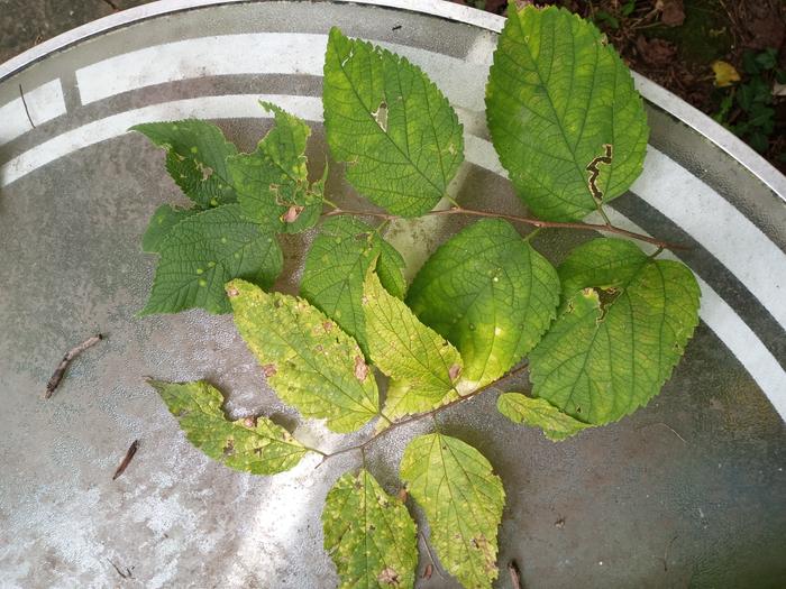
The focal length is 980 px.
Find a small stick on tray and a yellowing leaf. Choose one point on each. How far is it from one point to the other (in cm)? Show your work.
Small stick on tray: at (67, 361), depth ~ 45.6 cm
Yellowing leaf: at (227, 434), depth ~ 43.9 cm
Offset across the image ~ 8.4 cm
Depth offset = 45.6 - 43.9 = 1.7 cm
Total distance = sqrt(offset across the image**2 + depth offset**2) = sqrt(8.4**2 + 1.7**2) = 8.6 cm
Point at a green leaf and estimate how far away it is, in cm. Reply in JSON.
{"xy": [563, 113], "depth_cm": 38.5}
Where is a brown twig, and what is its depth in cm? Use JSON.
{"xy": [526, 220], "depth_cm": 40.8}
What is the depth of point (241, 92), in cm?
44.5
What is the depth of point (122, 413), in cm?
45.5
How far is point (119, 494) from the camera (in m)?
0.454
